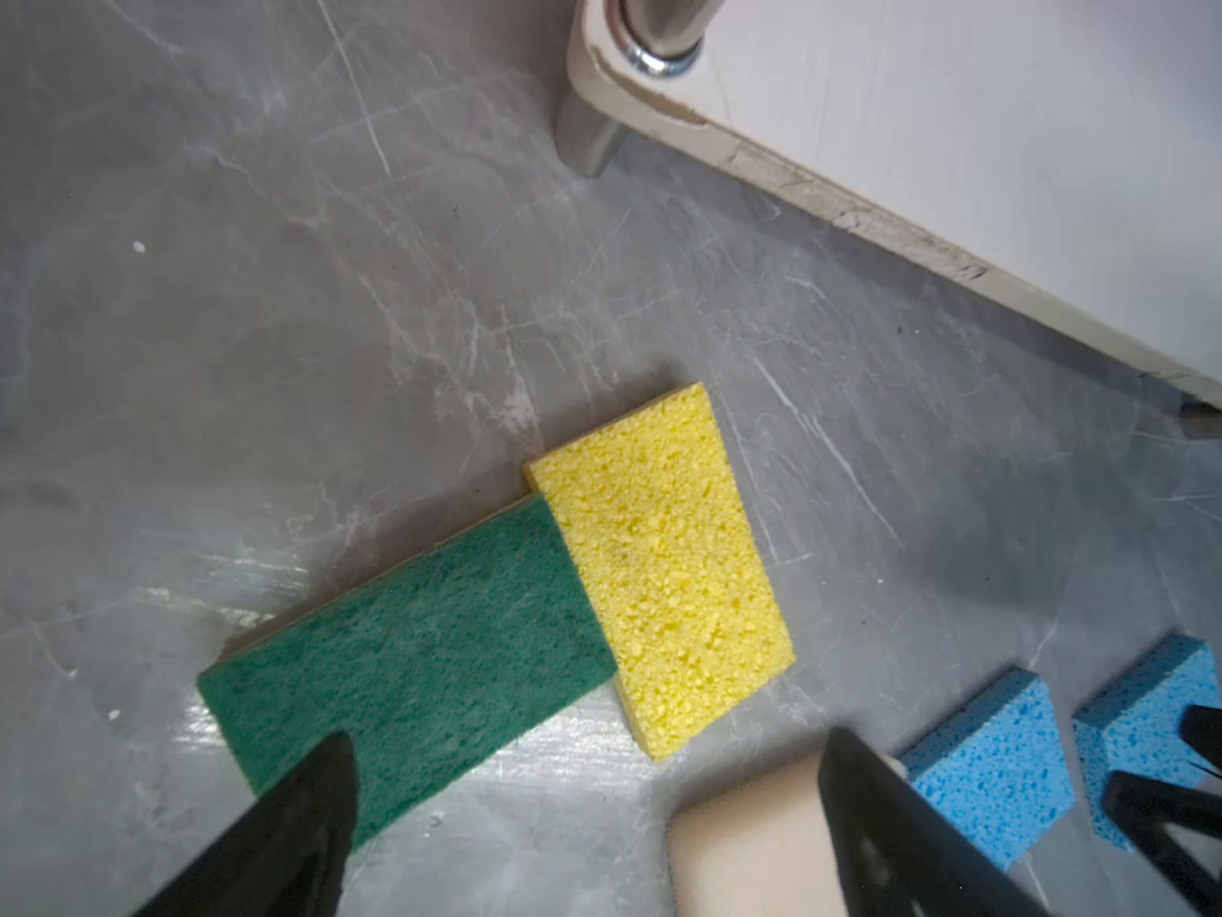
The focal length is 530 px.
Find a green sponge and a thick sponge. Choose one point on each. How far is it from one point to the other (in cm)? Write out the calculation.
Green sponge: at (449, 654), depth ≈ 17.1 cm
Thick sponge: at (637, 487), depth ≈ 19.8 cm
Difference across the image ≈ 8.0 cm
Depth difference = 19.8 − 17.1 = 2.7 cm
Distance = √(difference across the image² + depth difference²) = √(8.0² + 2.7²) = 8.4 cm
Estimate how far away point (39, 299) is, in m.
0.151
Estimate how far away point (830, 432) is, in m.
0.251
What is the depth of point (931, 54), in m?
0.186
